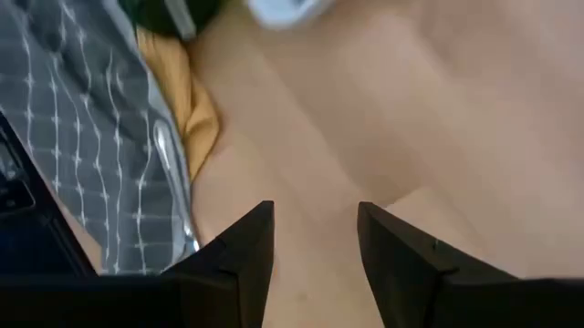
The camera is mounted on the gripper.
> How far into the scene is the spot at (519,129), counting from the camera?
0.188 m
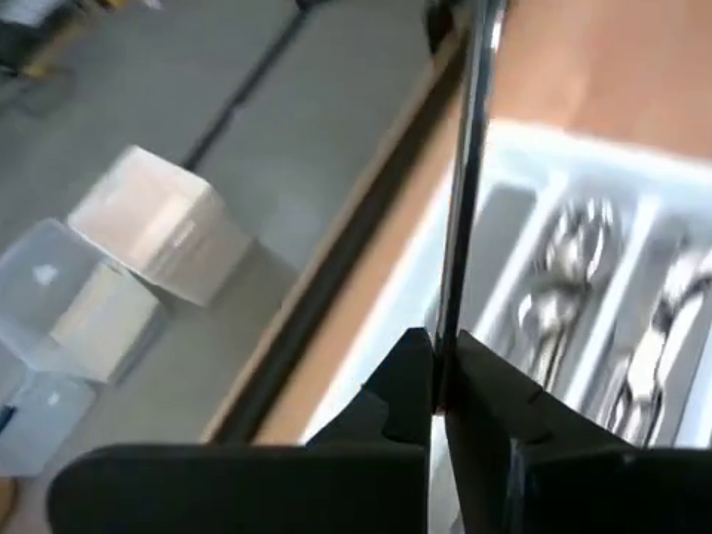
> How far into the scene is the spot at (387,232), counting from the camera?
0.370 m
